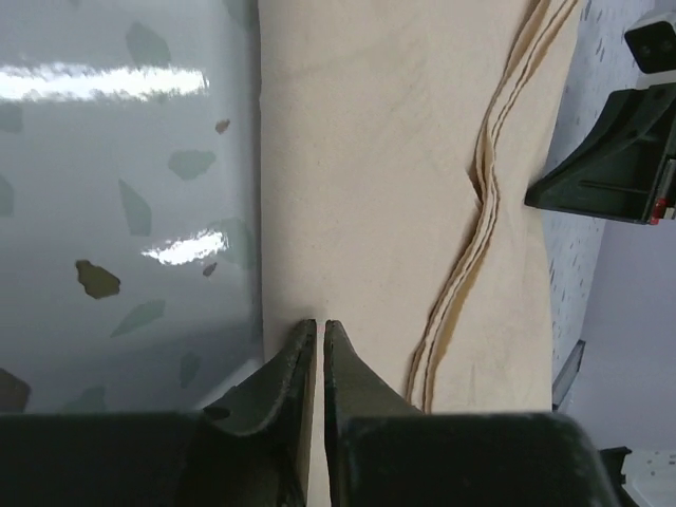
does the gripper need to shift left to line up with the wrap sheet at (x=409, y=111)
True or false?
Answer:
false
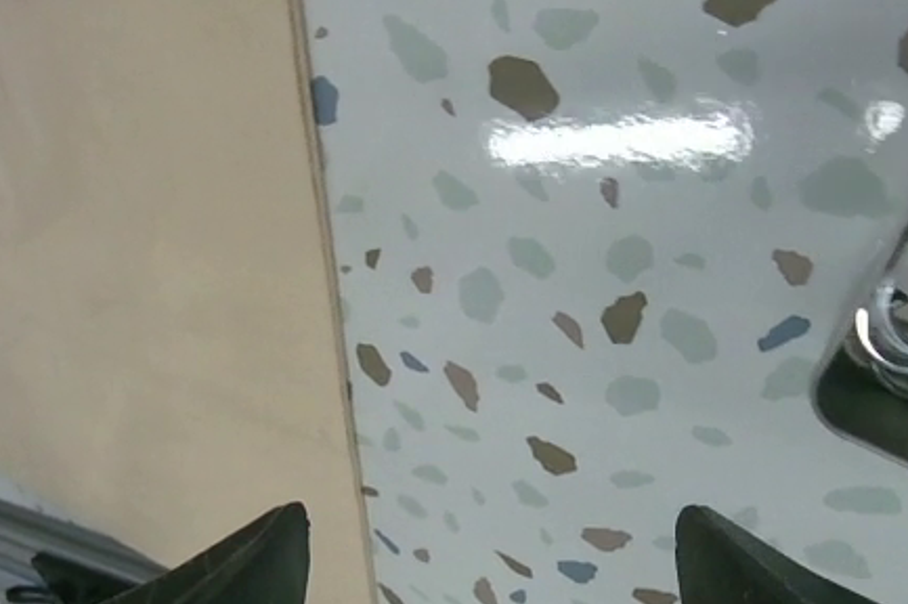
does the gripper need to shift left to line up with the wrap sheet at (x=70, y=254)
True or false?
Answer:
true
